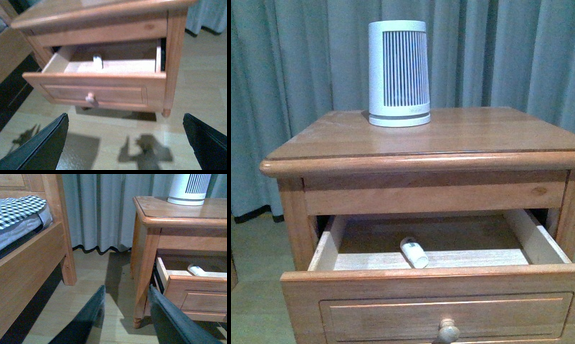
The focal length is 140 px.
Roughly how far is the bottle near [198, 270] from the drawer near [195, 291] in the actual scene? about 11.2 cm
Along the viewing direction, how far away is the surface at [90, 258]? about 111.0 cm
From the camera, how far is the surface at [29, 240]? about 41.2 cm
The drawer near [195, 291] vs the bottle near [198, 270]: is the first one farther from the camera? Return a boolean. false
